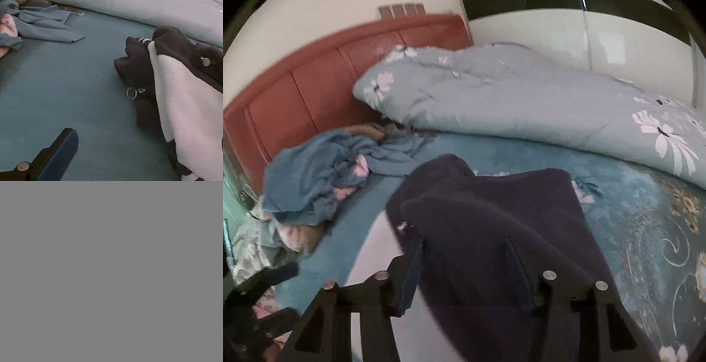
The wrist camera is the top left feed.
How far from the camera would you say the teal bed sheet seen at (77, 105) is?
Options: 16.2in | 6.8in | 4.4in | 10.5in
10.5in

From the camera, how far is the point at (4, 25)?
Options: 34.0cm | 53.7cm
34.0cm

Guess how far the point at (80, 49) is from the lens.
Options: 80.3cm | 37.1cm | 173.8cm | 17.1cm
37.1cm

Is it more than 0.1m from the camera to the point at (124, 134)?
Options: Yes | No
Yes

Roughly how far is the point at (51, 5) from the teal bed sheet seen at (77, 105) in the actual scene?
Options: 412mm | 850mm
412mm

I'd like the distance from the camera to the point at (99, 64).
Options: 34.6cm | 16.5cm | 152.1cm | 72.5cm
34.6cm

